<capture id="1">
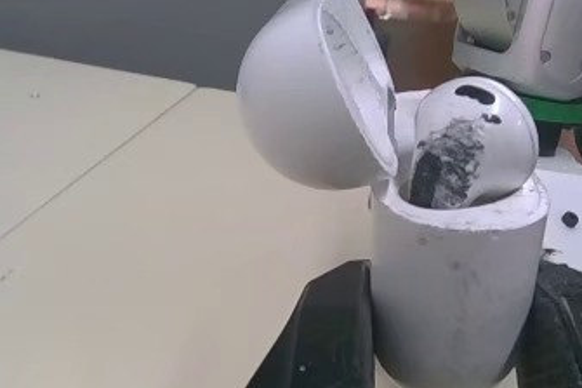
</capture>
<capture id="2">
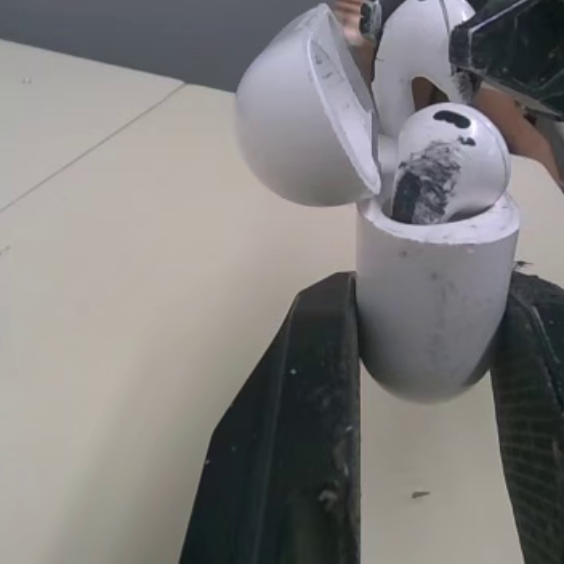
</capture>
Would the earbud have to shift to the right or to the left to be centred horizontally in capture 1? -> Left
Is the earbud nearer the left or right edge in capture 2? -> Right
